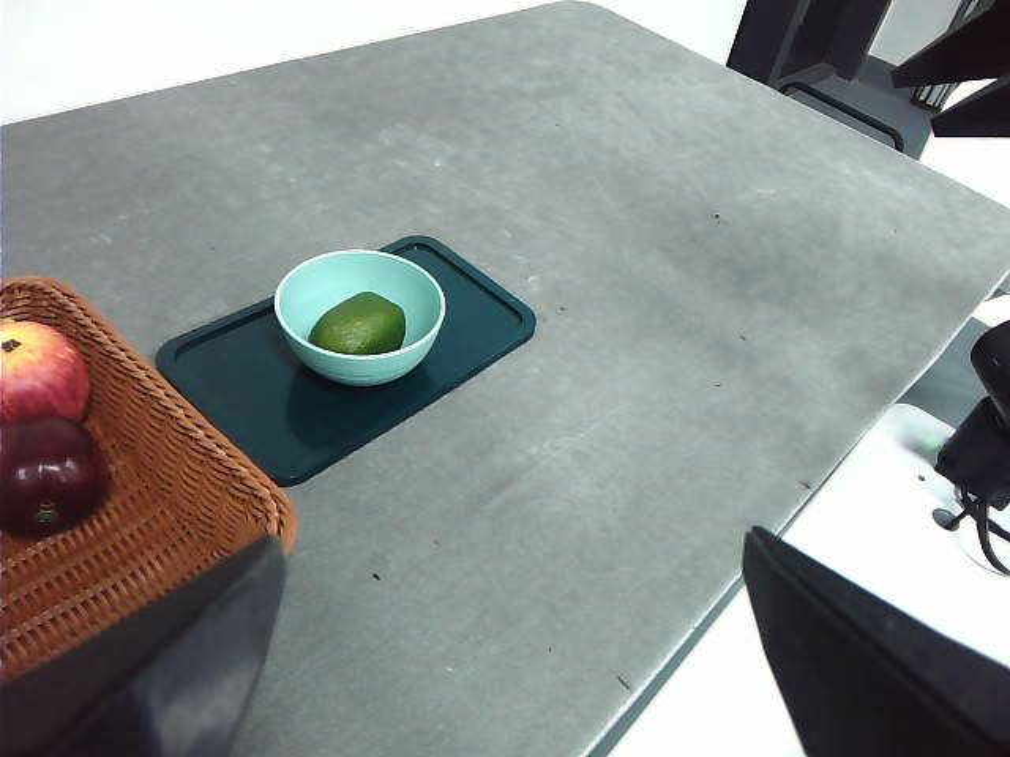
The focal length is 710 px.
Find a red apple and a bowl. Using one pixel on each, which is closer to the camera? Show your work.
Red apple: at (43, 371), depth: about 41.6 cm
Bowl: at (321, 283), depth: about 54.5 cm
Compare the depths: 41.6 < 54.5
Answer: red apple
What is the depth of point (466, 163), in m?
0.773
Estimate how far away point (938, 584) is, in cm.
49.5
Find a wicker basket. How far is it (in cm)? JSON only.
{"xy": [187, 503], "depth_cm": 42.6}
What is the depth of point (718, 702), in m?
0.419
